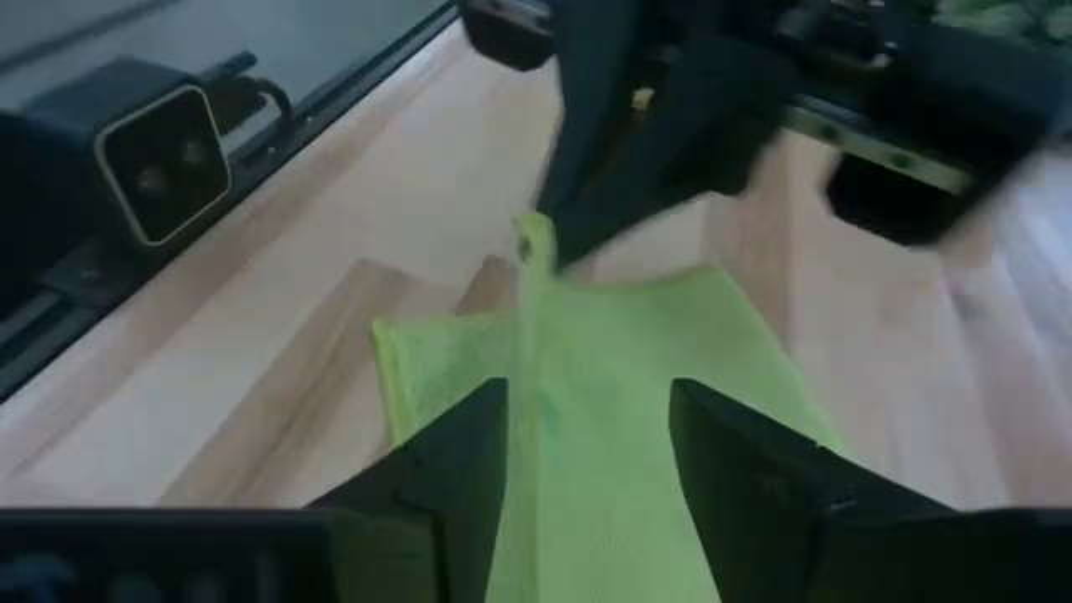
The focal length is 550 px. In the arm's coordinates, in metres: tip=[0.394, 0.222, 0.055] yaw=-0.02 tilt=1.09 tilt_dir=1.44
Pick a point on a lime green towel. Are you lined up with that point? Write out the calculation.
Lime green towel: pixel (590, 350)
Where the gripper would land if it went straight down: (523, 515)
Offset right in the image ≈ 0.023 m
Offset up in the image ≈ 0.062 m
Image right, in the arm's axes = (cos(yaw), sin(yaw)) = (cos(-0.02), sin(-0.02)) = (1.000, -0.020)
Image up, in the arm's axes = (-sin(yaw), cos(yaw)) = (0.020, 1.000)
Move = offset right × image right + offset up × image up = 0.023 × (1.000, -0.020) + 0.062 × (0.020, 1.000) = (0.024, 0.062) m
Goal = tip + move = (0.394, 0.222) + (0.024, 0.062) = (0.418, 0.284) m
Length of the move = √(0.024² + 0.062²) = 0.066 m
Lined up (within 0.02 m)? 0.066 ≥ 0.02, so no
